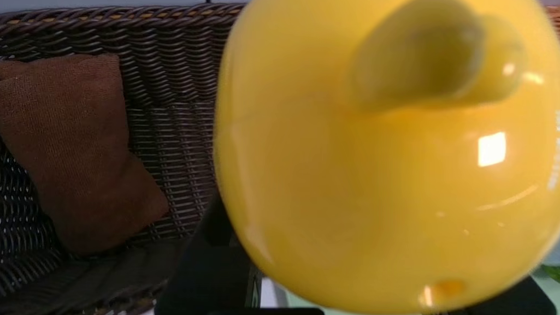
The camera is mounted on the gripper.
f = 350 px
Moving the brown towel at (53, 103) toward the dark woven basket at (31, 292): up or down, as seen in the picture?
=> down
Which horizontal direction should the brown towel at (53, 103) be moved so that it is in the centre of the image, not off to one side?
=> right
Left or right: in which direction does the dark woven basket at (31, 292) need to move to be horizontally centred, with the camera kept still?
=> right
